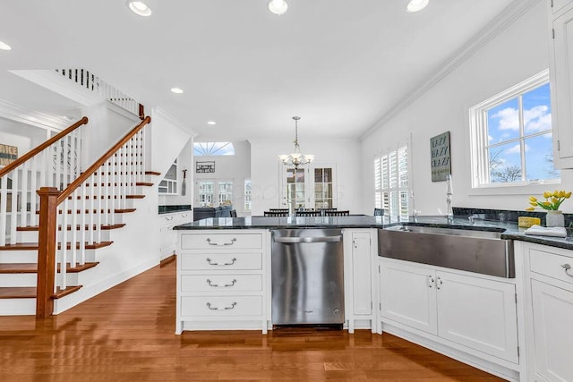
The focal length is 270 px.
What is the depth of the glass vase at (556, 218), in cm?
160.4
